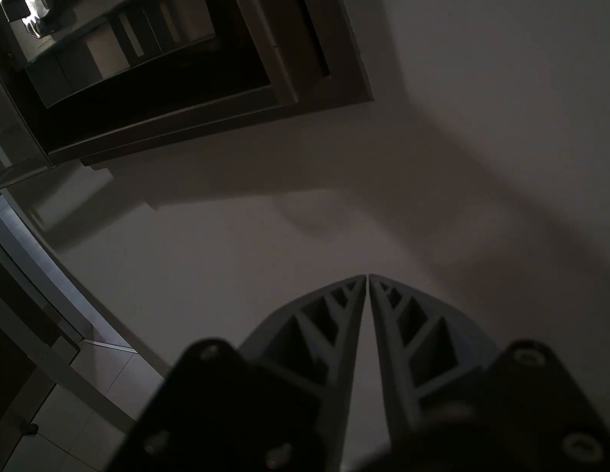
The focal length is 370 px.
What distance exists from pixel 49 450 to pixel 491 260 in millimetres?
1965

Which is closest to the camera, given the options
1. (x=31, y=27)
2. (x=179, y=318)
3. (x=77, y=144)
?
(x=31, y=27)

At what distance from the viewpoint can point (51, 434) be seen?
1.566m

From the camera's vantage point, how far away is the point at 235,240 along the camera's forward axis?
0.411 m

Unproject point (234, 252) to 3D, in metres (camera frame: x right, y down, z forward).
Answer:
(-0.079, 0.020, 0.426)

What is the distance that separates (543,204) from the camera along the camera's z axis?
0.800ft

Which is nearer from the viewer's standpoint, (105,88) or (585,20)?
(585,20)

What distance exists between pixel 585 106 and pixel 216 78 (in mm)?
233

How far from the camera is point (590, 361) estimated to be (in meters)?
0.329

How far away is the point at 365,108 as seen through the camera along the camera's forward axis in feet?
0.826

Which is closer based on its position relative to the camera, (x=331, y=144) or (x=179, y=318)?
(x=331, y=144)

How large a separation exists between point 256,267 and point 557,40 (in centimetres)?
35.4

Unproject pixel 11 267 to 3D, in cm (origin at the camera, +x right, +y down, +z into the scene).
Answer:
(-138.7, 17.3, 172.1)

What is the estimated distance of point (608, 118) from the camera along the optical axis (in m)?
0.188

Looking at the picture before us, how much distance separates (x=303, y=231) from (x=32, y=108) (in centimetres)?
27.4

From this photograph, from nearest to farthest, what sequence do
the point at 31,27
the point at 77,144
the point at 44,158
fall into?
the point at 31,27, the point at 77,144, the point at 44,158

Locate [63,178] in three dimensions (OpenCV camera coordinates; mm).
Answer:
(-304, -66, 464)

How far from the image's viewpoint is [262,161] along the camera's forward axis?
12.67 inches

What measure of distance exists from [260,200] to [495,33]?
9.61 inches

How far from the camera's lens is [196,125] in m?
0.252

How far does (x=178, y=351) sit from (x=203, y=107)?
1.804ft

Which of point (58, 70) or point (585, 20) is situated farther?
point (58, 70)

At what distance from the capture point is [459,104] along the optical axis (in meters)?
0.222
